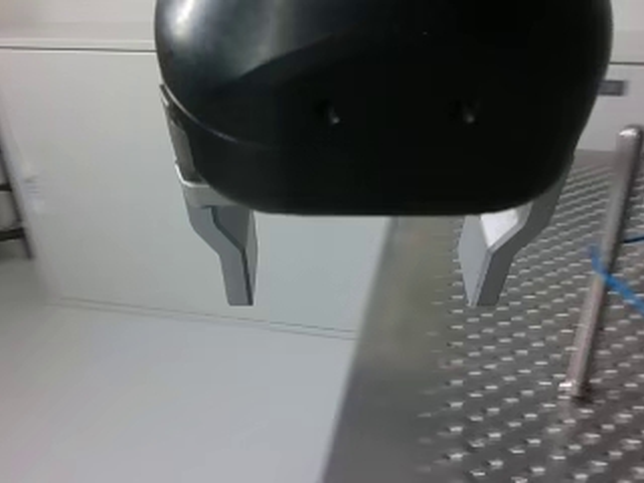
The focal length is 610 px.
lens-to-upright post at [600, 262] distance: 0.32 m.
lens-to-pixel [43, 339] distance: 1.56 m.
pixel [510, 357] distance to camera: 0.39 m.
3D distance between pixel [510, 357] and the upright post at [600, 262]: 0.10 m.
pixel [121, 107] camera range: 1.39 m.
farther target (pixel [333, 389], pixel [341, 113]): Pixel [333, 389].
pixel [286, 357] observed depth: 1.49 m.
pixel [81, 399] camera distance: 1.36 m.
